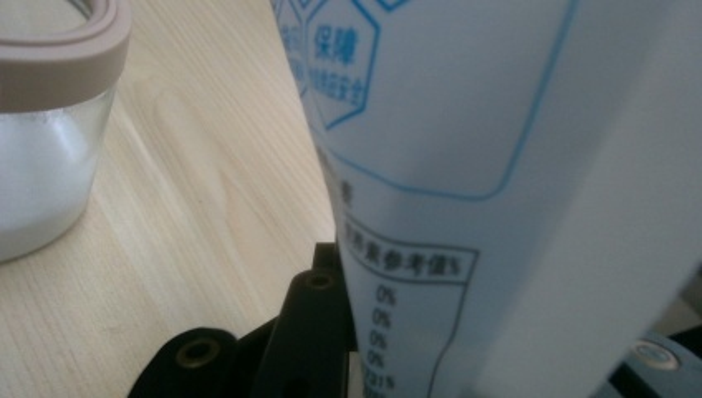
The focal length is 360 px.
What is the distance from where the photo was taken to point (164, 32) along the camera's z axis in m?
0.263

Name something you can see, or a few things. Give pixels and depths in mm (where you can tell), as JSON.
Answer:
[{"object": "bag", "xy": [495, 166]}, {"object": "jar", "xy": [45, 125], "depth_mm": 96}]

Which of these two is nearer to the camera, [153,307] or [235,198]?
[153,307]

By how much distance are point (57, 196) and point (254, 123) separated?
0.146 m

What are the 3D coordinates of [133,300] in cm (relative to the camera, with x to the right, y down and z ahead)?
(-9.0, 4.2, 14.8)

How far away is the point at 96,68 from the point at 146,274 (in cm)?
9.4

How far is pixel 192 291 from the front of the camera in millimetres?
164

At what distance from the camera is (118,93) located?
0.204 meters

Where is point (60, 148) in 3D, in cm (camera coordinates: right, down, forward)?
(-8.7, -1.6, 10.8)

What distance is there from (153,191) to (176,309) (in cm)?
6.4

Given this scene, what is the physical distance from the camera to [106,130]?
0.186 metres

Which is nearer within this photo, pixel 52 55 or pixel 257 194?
pixel 52 55

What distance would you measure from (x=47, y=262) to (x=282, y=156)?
14.4 cm

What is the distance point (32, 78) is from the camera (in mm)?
82

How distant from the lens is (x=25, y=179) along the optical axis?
108mm

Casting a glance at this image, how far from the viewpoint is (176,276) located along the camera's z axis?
0.164 m

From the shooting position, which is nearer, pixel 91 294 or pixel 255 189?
pixel 91 294

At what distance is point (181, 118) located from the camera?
219mm
